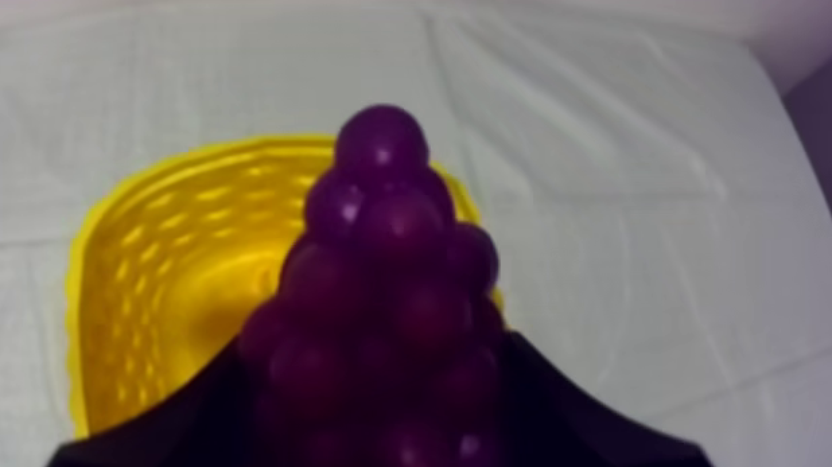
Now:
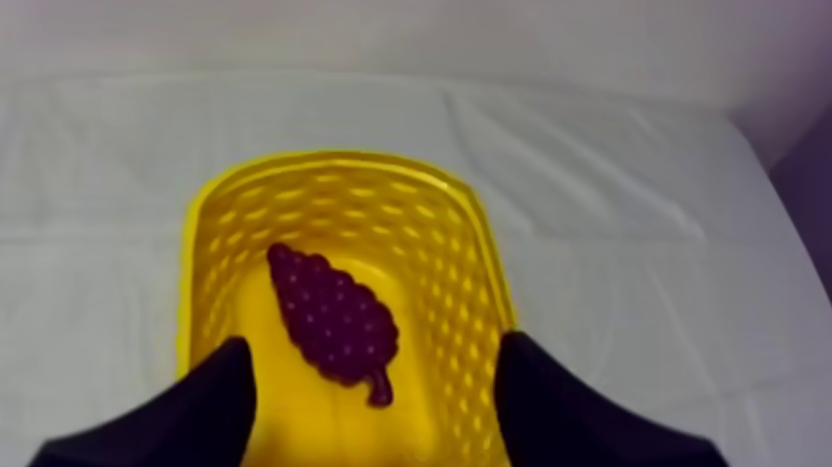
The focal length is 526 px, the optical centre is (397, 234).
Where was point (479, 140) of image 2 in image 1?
[464, 76]
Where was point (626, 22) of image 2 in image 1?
out of view
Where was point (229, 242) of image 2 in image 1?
[143, 259]
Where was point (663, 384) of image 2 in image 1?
[673, 379]
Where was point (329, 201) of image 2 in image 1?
[267, 193]
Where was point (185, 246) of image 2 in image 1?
[73, 307]
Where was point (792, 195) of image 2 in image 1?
[803, 127]
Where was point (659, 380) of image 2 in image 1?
[669, 375]
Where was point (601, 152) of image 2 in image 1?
[609, 87]
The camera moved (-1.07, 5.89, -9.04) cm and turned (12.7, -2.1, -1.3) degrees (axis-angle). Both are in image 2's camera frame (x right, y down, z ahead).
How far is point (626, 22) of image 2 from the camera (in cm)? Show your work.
Match in image 1: out of view, so can't triangulate
Depth by eye ≈ 52.5 cm
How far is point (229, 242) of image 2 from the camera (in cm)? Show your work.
Match in image 1: (143, 259)
Lens distortion: too large to triangulate
Depth by eye ≈ 32.9 cm
